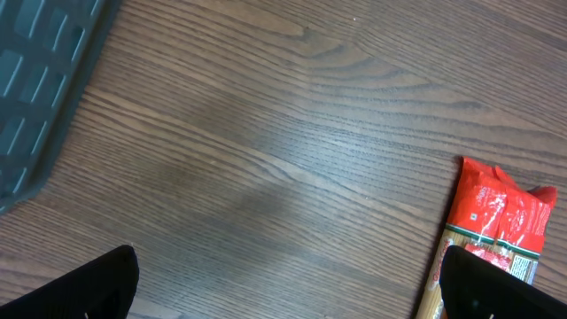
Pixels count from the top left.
I need to know if the surface at [238, 224] is closer than 42 centimetres to the camera.
yes
Range to the surface at [510, 276]? No need to be exact. Write numbers in words.
seven centimetres
Now find how far the surface at [425, 254] is from the surface at [516, 107]. No need to be exact. Write numbers in words.
seventeen centimetres
Give me the range from the camera to the surface at [57, 163]. No need to be exact. Write numbers in words.
twenty-five centimetres
